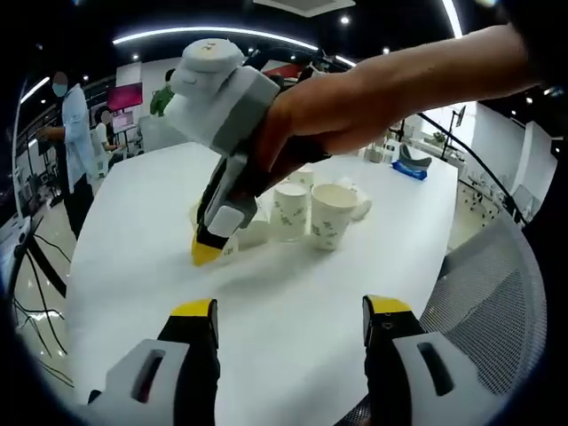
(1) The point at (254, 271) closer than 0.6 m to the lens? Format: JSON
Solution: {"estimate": true}
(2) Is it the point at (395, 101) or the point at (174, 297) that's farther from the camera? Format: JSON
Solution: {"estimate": "point at (174, 297)"}
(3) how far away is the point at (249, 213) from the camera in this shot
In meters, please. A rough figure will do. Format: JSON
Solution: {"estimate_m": 0.15}
